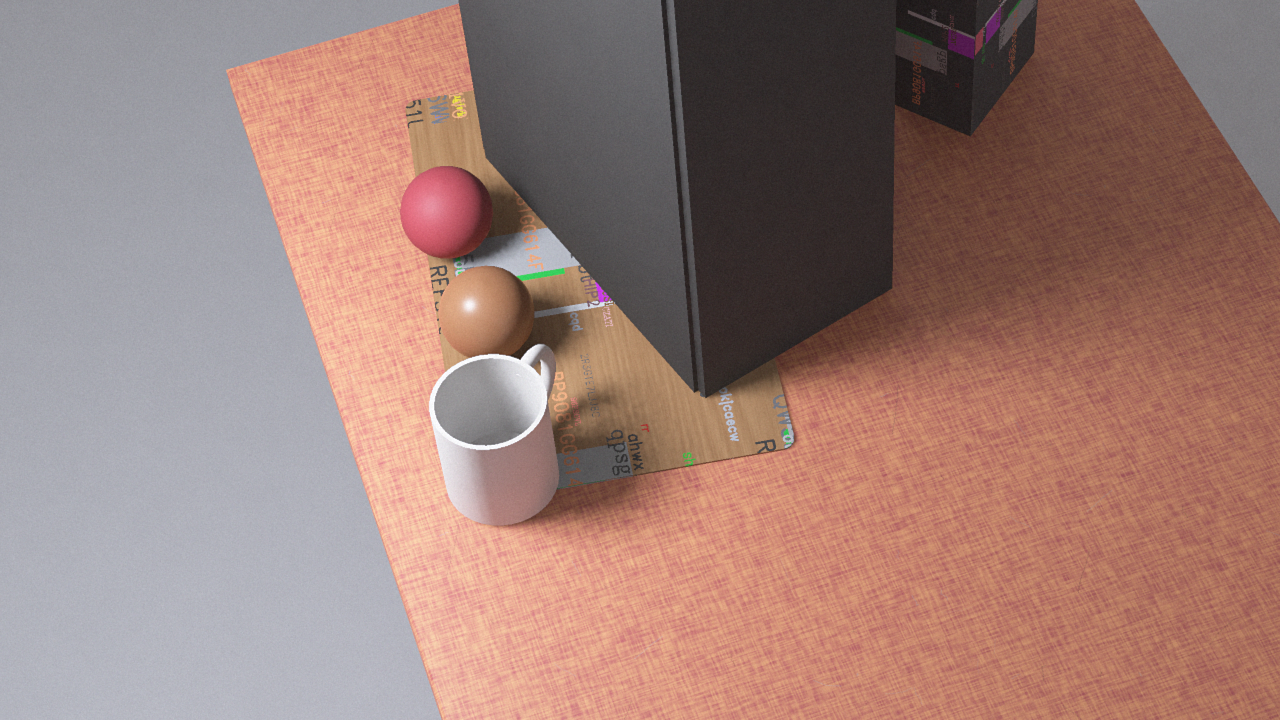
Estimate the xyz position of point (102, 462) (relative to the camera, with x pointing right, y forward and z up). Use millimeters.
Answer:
(-543, 2676, -104)

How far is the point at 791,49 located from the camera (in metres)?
1.621

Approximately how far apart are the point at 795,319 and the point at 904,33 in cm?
24.2

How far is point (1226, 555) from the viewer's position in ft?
5.659

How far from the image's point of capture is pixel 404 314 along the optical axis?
189.4 centimetres

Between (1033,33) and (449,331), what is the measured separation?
0.508 m

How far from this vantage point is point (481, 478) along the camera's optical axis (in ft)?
5.685

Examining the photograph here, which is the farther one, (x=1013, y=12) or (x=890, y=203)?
(x=1013, y=12)

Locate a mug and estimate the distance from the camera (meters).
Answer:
(495, 416), 1.802 meters

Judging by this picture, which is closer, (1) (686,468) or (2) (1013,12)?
(1) (686,468)

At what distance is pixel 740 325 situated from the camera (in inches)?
70.59

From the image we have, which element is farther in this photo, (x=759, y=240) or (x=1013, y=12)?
(x=1013, y=12)

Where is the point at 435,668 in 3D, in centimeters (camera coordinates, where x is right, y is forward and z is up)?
(-13.2, 171.3, -20.0)

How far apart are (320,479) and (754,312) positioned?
95.2 cm

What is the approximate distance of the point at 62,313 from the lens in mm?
2798

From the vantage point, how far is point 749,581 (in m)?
1.738

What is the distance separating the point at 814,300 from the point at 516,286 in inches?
8.10

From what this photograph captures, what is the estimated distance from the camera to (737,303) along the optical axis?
1.773 meters
